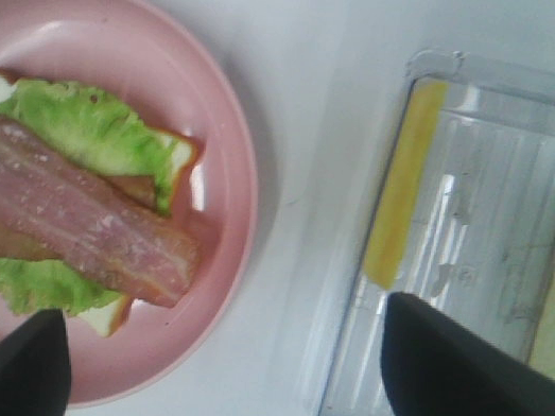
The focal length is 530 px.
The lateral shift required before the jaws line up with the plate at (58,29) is 8 centimeters left.
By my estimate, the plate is 27 centimeters from the camera.
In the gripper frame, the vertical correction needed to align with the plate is 6 centimeters up.
